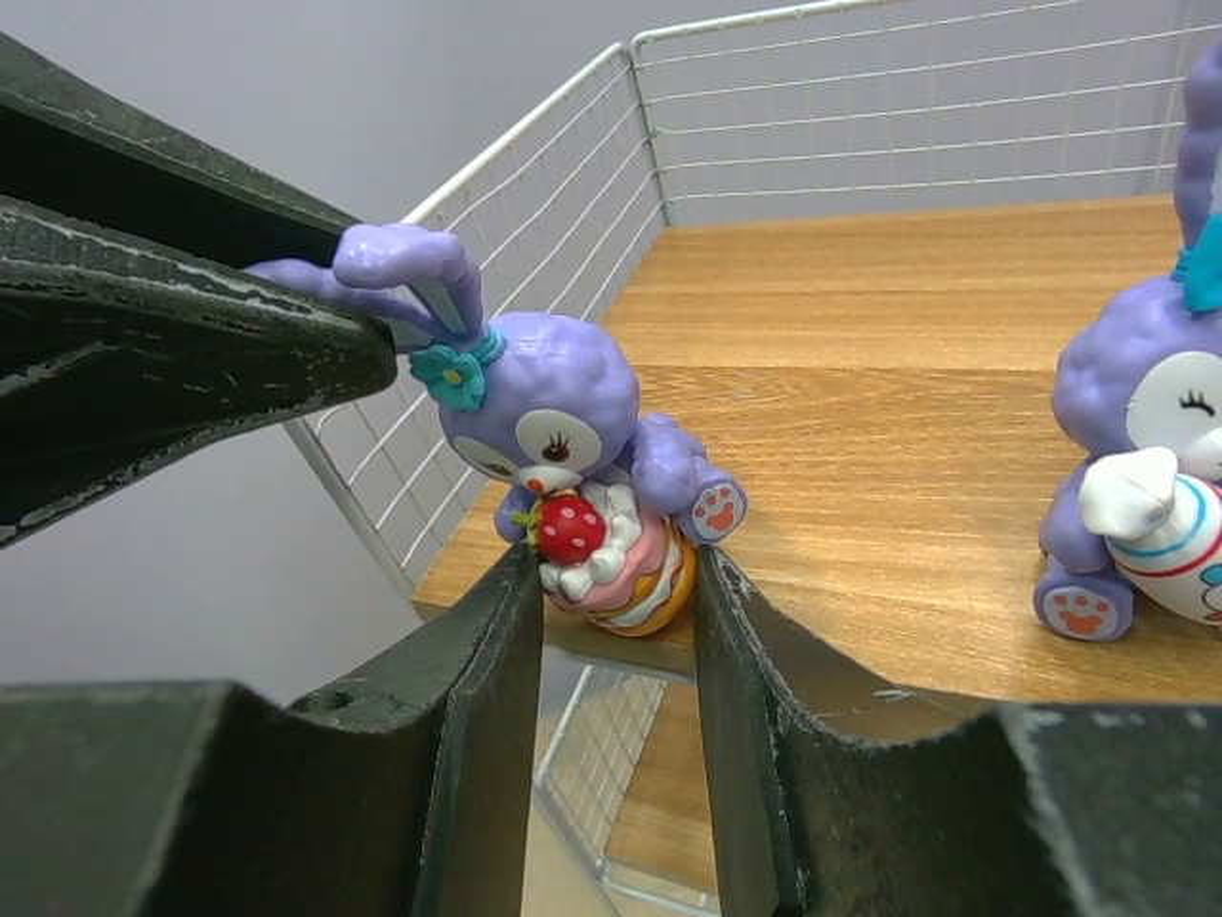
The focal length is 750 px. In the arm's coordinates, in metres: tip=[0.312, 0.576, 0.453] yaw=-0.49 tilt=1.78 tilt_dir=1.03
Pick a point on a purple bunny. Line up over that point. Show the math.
Purple bunny: at (537, 390)
Going straight down, the gripper lands at: (619, 560)
Error right in the image ≈ -0.002 m
Error up in the image ≈ -0.005 m (measured parallel to the ground, though from here the point appears above the landing spot)
Image right, in the arm's axes = (cos(yaw), sin(yaw)) = (cos(-0.49), sin(-0.49)) = (0.882, -0.471)
Image up, in the arm's axes = (-sin(yaw), cos(yaw)) = (0.471, 0.882)
Move = error right × image right + error up × image up = -0.002 × (0.882, -0.471) + (-0.005) × (0.471, 0.882) = (-0.004, -0.003) m
Target = tip + move = (0.312, 0.576) + (-0.004, -0.003) = (0.308, 0.573) m
Distance to move = √((-0.004)² + (-0.003)²) = 0.005 m
Already lined up (within 0.02 m)? 0.005 < 0.02, so yes
